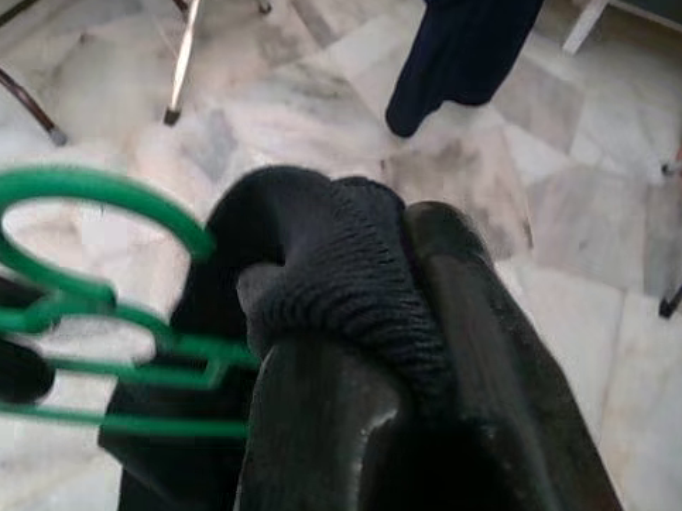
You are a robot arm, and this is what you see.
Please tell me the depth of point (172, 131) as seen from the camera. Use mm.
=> 1153 mm
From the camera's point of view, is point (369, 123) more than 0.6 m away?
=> yes
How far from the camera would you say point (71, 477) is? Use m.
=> 0.831 m
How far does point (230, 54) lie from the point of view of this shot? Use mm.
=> 1294 mm
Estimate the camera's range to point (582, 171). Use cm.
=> 130.7 cm
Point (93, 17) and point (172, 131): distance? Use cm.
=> 38.6 cm
